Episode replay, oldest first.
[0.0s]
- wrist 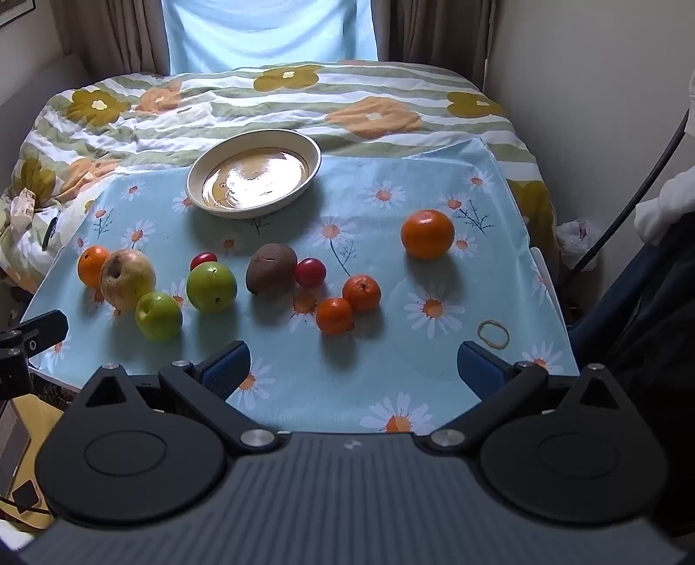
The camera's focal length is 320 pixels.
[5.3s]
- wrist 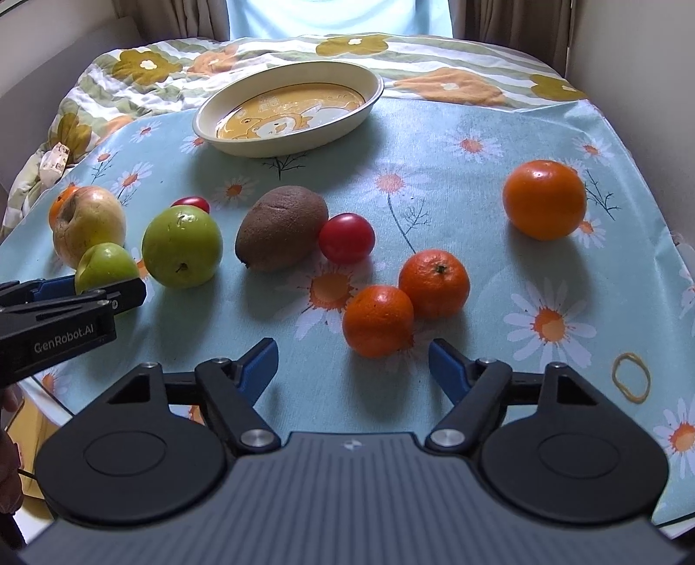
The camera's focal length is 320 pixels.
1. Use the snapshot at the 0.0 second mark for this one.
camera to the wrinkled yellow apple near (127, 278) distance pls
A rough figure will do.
I'd estimate 289 mm.
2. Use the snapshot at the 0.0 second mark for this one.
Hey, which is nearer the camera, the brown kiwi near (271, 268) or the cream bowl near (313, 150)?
The brown kiwi is closer.
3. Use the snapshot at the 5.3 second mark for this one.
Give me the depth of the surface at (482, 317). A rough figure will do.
Maybe 173 mm.
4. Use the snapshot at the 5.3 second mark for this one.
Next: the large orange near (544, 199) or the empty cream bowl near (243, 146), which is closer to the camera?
The large orange is the nearer one.
